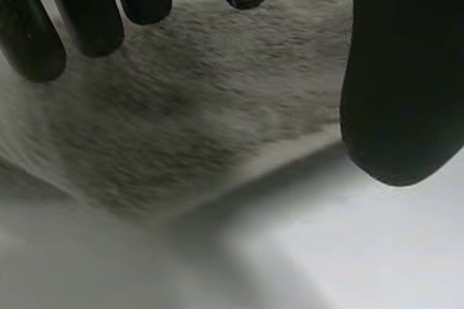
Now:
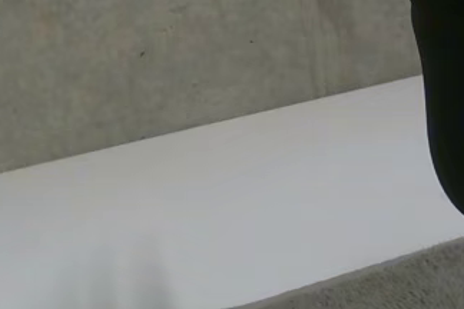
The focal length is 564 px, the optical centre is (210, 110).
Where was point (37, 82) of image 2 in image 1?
out of view
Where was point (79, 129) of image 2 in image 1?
out of view
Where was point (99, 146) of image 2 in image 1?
out of view
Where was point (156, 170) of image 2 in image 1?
out of view
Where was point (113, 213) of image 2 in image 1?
out of view
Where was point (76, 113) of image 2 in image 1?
out of view
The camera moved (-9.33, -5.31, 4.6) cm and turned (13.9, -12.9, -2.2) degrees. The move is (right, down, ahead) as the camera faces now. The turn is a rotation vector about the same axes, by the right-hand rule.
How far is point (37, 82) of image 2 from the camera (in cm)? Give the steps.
In image 1: out of view, so can't triangulate
Depth by eye ≈ 63.9 cm
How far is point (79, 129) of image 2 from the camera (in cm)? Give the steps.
In image 1: out of view, so can't triangulate
Depth by eye ≈ 65.9 cm
